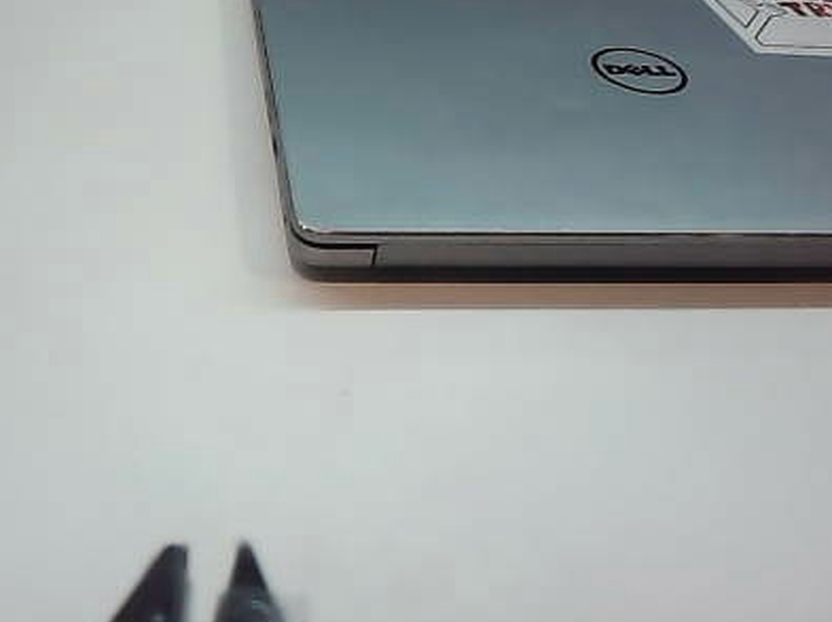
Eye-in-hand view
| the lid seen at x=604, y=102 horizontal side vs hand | Right |
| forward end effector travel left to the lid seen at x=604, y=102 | 298mm |
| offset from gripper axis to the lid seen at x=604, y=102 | Right by 128mm / down by 76mm |
